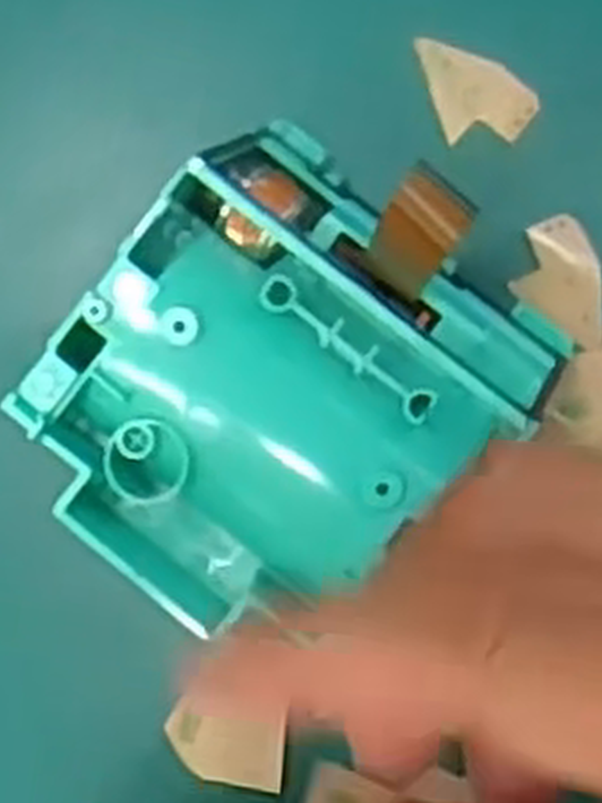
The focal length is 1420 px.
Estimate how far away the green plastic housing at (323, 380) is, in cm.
25.9
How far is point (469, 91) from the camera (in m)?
0.27
